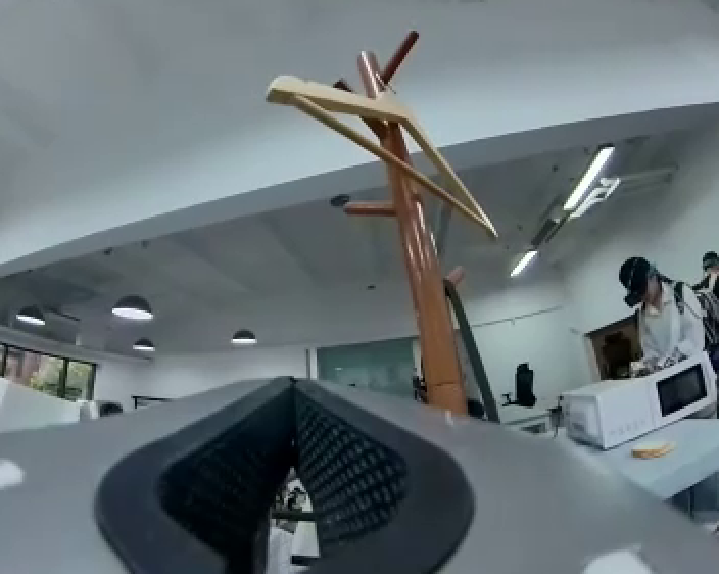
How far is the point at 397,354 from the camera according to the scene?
6.35m

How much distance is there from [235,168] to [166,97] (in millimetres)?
1218

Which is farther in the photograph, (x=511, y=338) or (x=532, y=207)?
(x=511, y=338)

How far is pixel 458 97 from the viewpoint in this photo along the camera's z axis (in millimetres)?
1355

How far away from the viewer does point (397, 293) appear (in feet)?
20.11

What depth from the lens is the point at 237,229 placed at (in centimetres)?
398.5

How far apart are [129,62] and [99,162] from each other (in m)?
0.87

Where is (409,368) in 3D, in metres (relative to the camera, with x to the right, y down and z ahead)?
(1.011, 1.632, 6.300)

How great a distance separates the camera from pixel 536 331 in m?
6.01

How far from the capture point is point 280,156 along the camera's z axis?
1426 millimetres

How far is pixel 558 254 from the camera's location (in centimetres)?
559.8

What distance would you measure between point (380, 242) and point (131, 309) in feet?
12.09

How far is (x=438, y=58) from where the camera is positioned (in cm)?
145.8

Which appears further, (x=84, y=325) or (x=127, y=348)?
(x=127, y=348)

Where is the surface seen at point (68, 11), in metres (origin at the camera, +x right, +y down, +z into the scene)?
(-2.034, -1.941, 1.024)

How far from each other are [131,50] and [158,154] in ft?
3.27

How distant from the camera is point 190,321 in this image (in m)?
6.22

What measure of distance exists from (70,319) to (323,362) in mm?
5065

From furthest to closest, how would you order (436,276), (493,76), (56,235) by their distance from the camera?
(56,235), (493,76), (436,276)

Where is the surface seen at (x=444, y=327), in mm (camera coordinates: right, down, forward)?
(75, 37, 281)

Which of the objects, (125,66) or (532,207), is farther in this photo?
(532,207)

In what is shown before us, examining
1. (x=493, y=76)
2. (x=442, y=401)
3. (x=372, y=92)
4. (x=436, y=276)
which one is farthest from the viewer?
(x=493, y=76)

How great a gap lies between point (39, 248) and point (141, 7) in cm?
199.2
